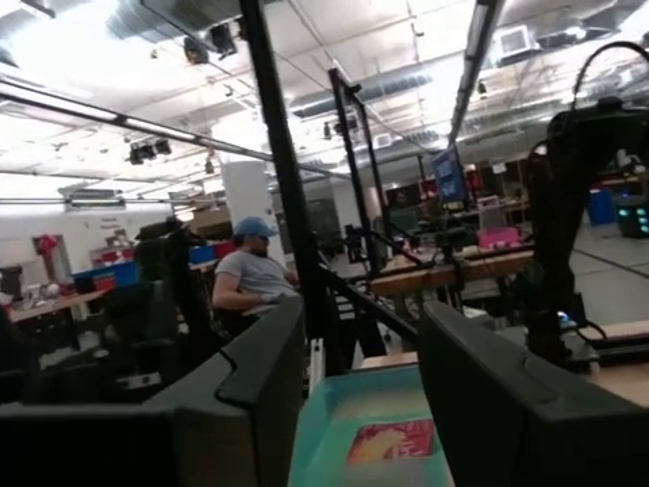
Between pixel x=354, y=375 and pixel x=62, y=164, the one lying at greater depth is pixel x=62, y=164.
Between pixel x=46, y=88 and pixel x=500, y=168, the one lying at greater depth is pixel x=500, y=168.
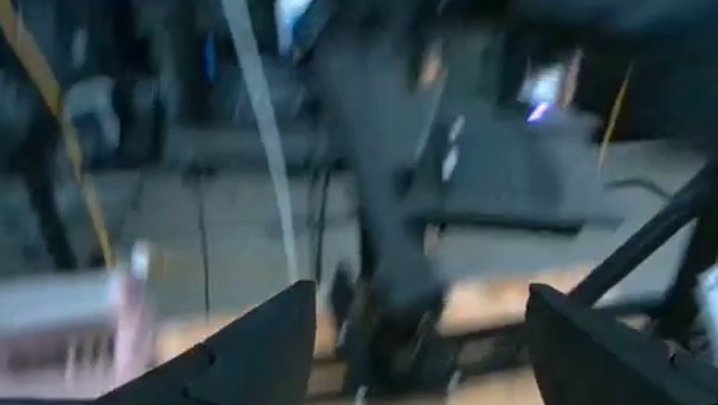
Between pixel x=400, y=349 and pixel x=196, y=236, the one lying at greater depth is pixel x=196, y=236.
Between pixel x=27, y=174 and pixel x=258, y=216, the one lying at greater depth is pixel x=258, y=216.
